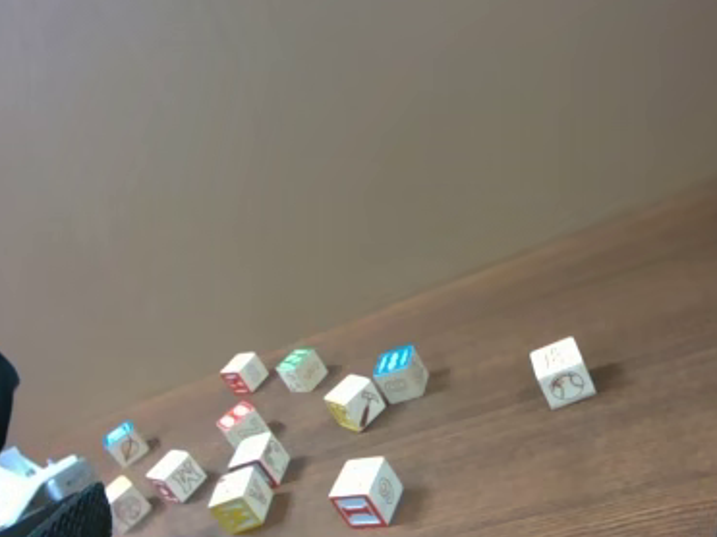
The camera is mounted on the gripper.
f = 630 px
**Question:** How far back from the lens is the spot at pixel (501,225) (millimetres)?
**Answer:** 609

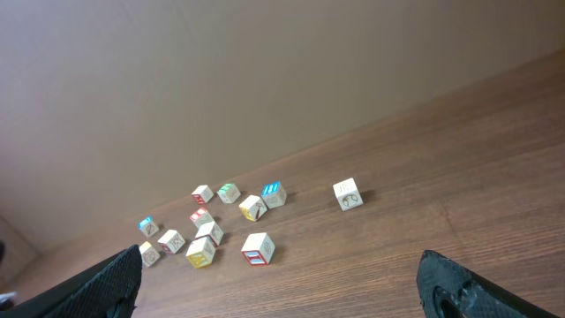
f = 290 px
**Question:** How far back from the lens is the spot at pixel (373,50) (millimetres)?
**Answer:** 539

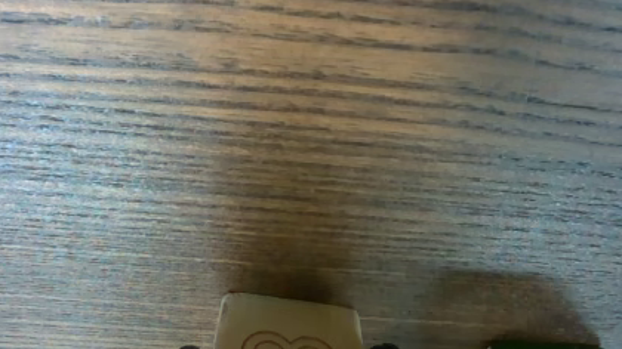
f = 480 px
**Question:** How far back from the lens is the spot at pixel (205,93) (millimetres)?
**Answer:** 75

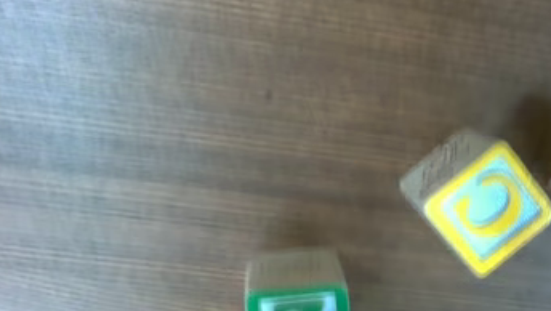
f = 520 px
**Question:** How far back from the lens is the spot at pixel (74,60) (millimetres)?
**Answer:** 170

